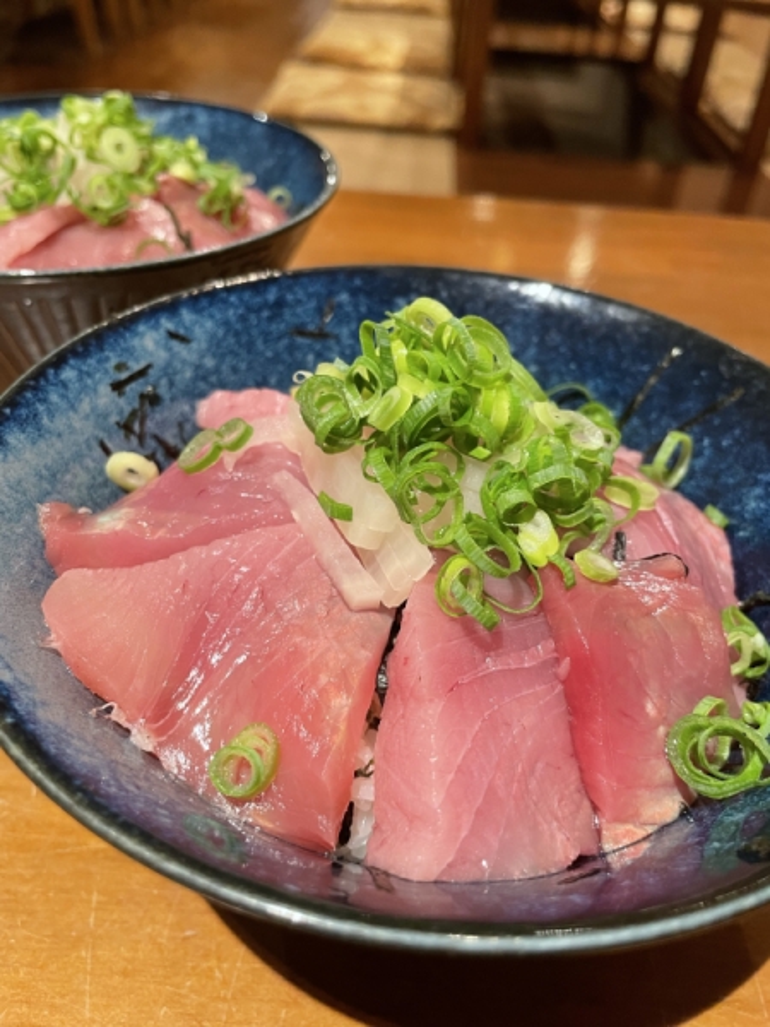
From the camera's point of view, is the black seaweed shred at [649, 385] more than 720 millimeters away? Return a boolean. False
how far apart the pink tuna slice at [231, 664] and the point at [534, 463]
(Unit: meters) About 0.071 meters
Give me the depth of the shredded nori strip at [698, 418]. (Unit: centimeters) About 29.3 centimeters
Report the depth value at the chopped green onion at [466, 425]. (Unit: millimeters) About 250 millimeters
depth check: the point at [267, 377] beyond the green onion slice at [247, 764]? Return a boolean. True
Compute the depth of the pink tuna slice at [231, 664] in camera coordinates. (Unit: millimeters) About 238 millimeters
